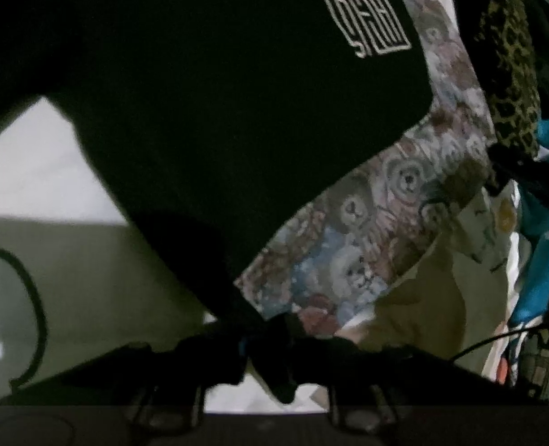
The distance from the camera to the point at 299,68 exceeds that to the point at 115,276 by 42 millimeters.
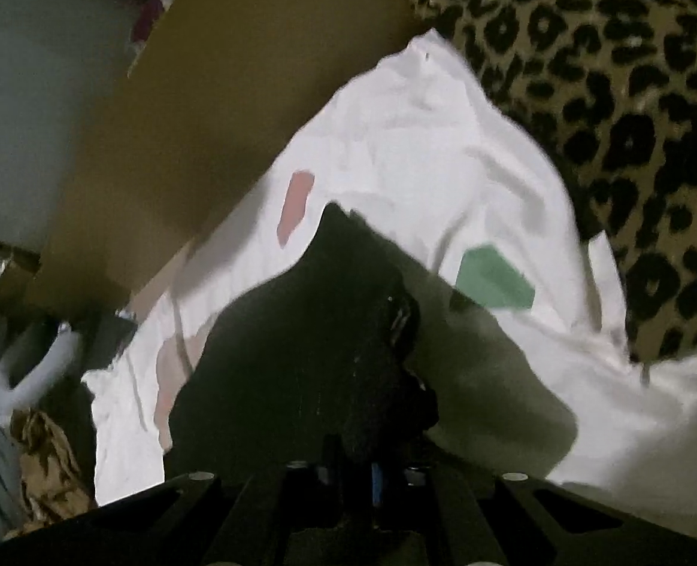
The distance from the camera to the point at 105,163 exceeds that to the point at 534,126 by 339 millimeters.
